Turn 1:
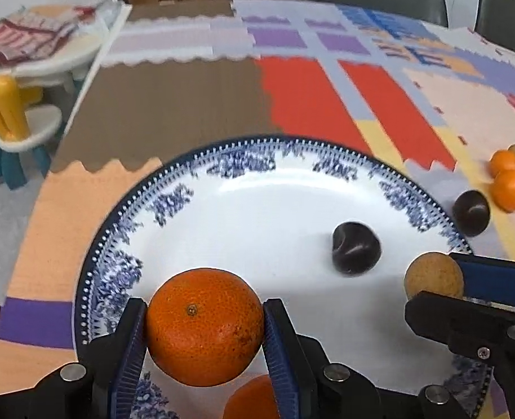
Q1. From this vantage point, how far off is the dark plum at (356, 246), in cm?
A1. Roughly 16.8 cm.

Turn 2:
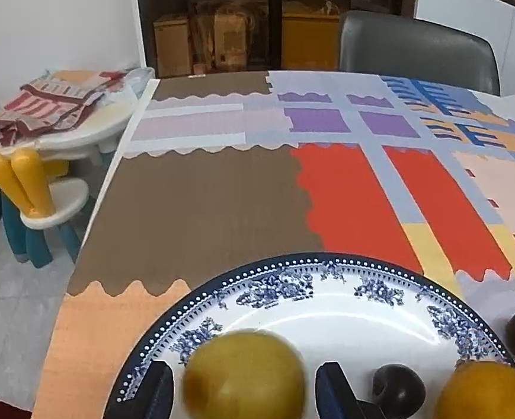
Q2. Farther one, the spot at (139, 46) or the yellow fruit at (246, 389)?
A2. The spot at (139, 46).

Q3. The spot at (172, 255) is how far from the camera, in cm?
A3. Roughly 24.0 cm.

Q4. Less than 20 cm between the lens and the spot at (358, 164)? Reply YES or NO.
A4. NO.

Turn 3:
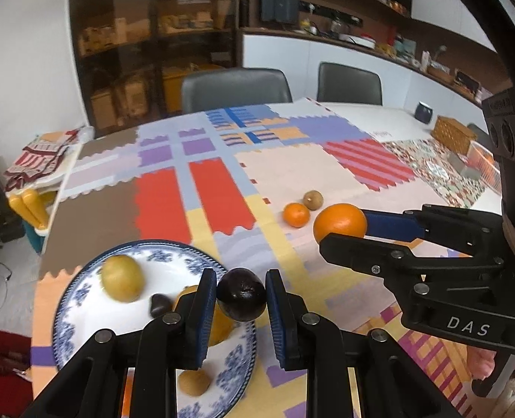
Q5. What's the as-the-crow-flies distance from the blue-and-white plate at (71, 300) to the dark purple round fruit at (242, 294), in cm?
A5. Roughly 21.9 cm.

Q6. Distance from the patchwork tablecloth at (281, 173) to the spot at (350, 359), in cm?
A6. Roughly 35.1 cm.

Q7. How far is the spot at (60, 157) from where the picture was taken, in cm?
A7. Roughly 85.1 cm.

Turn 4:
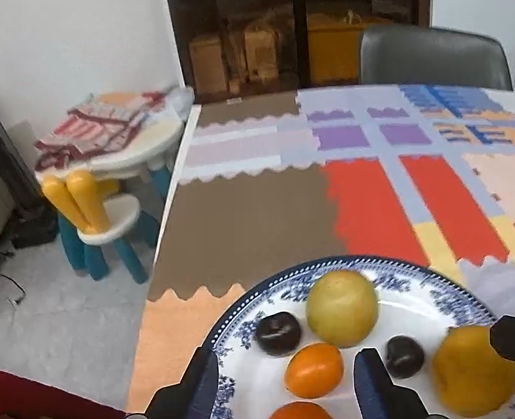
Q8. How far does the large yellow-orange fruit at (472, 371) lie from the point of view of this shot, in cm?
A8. Roughly 14.9 cm.

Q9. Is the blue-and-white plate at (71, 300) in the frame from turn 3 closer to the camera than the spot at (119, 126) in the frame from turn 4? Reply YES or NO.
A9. YES.

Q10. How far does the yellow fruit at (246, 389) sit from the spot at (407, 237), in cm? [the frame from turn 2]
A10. Roughly 20.0 cm.

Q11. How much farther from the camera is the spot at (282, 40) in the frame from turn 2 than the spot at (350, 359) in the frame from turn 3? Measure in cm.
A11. 105.4 cm.

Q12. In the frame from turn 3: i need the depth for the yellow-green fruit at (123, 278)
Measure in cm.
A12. Roughly 18.5 cm.

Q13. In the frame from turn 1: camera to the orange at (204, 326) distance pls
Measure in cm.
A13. Roughly 9.5 cm.

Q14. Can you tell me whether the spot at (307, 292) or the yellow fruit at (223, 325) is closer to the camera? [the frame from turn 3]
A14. The yellow fruit at (223, 325).

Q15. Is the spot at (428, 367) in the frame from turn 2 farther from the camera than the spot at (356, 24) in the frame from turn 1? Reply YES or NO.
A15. NO.

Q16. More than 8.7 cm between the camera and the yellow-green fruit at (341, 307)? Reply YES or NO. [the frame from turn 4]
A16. YES.

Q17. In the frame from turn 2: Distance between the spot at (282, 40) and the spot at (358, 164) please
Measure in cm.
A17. Roughly 93.6 cm.

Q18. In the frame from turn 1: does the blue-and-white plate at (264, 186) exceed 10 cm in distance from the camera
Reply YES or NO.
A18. YES.

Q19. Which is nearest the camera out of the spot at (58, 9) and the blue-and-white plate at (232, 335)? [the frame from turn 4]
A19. The blue-and-white plate at (232, 335).

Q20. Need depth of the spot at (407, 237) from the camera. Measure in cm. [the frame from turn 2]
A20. Roughly 25.7 cm.

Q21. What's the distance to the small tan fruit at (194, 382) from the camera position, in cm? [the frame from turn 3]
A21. Roughly 14.1 cm.

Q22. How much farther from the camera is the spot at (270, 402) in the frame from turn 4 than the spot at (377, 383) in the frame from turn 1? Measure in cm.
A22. 5.6 cm.

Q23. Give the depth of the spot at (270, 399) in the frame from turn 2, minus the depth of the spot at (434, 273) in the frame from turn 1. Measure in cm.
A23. -2.3 cm.

